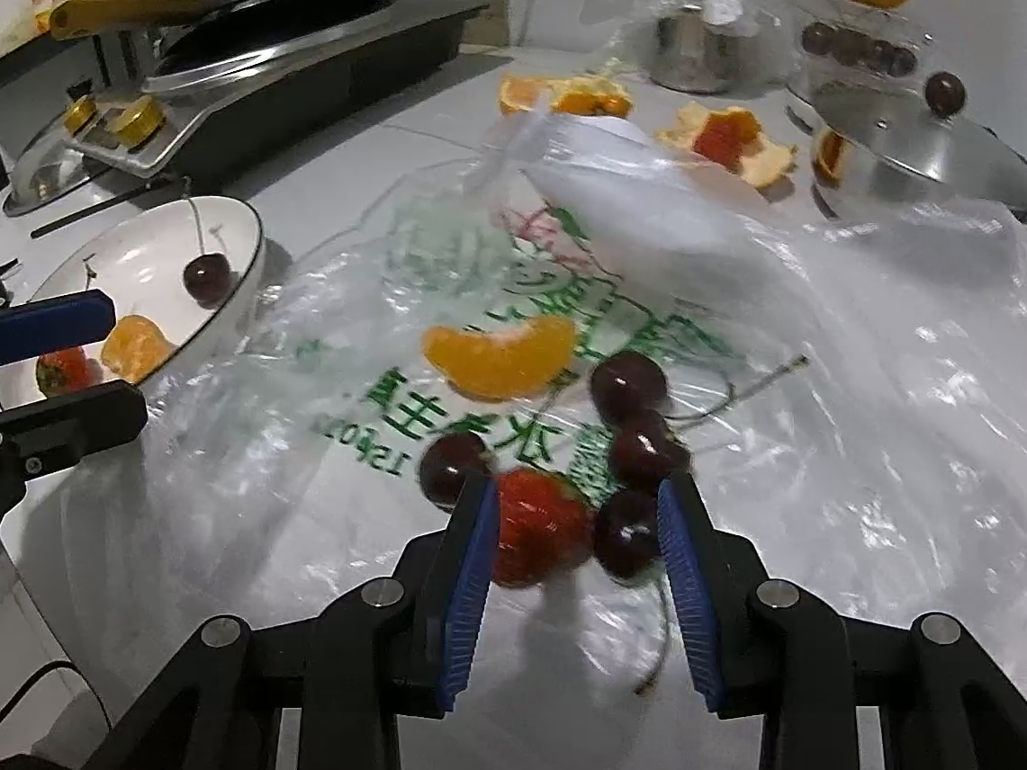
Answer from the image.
How long would the orange segment at (x=513, y=361) be if I held it up to a ruler, in centimetres? Digits only.
5.2
Determine whether the orange segment at (x=513, y=361) is narrower than 6 cm. Reply YES or NO.
YES
Distance of the orange segment at (x=513, y=361) from the lens, in centimetres? Digits only.
20.7
Looking at this photo, what's the depth of the white plate at (x=138, y=259), in centimetres? Digits only.
27.1
